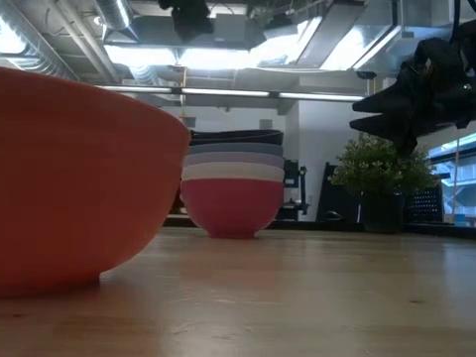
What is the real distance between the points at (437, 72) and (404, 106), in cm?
5.9
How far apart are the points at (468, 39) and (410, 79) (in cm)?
11.7
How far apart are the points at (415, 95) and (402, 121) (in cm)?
8.1
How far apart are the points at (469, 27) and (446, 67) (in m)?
0.139
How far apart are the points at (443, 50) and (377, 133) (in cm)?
13.1
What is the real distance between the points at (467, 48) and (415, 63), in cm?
6.3
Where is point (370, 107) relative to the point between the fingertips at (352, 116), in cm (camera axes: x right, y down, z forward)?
1.1, -0.6, -3.1
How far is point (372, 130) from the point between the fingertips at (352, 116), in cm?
3.6
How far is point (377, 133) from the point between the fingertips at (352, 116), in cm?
4.5
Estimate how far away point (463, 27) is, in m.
0.442
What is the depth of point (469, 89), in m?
0.412
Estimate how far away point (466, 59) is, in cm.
44.1
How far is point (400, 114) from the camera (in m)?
0.482
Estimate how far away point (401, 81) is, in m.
0.429
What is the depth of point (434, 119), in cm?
42.9
